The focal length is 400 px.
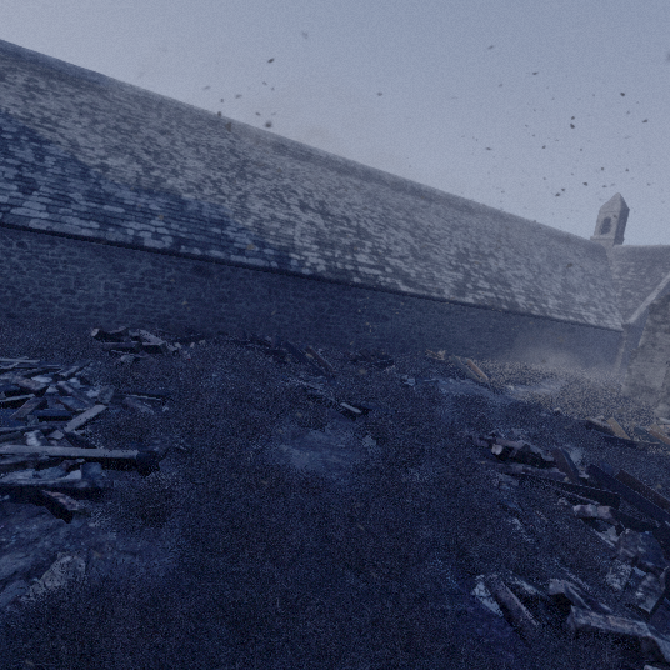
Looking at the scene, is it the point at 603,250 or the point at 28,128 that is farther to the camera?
the point at 603,250

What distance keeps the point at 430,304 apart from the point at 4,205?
14080mm

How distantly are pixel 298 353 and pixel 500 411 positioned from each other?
578 cm

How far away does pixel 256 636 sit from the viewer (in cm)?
293

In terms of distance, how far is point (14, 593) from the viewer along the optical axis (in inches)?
130

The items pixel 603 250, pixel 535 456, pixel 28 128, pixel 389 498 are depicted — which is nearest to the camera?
pixel 389 498

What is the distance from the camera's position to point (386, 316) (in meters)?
15.8

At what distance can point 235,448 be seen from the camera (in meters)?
5.78

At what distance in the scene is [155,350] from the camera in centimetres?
984

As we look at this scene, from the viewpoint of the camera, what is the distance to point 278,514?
437 centimetres

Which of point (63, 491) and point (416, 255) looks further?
point (416, 255)

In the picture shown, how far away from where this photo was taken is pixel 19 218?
10481 mm

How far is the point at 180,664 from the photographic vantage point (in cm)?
284

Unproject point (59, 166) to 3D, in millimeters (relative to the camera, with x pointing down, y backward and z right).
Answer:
(-5045, -12030, -8192)

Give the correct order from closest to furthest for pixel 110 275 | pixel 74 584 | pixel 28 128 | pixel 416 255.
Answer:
pixel 74 584 < pixel 110 275 < pixel 28 128 < pixel 416 255

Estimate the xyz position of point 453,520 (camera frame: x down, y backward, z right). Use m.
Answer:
(2.15, -4.71, 1.39)

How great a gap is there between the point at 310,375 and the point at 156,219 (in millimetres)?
6857

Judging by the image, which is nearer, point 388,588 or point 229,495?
point 388,588

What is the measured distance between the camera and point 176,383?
834 centimetres

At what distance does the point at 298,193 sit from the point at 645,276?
23497 mm

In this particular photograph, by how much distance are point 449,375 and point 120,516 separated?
39.4 feet

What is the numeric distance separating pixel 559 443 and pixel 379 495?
5587mm

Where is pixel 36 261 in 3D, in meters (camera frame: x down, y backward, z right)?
(-1.98, -10.89, -7.91)
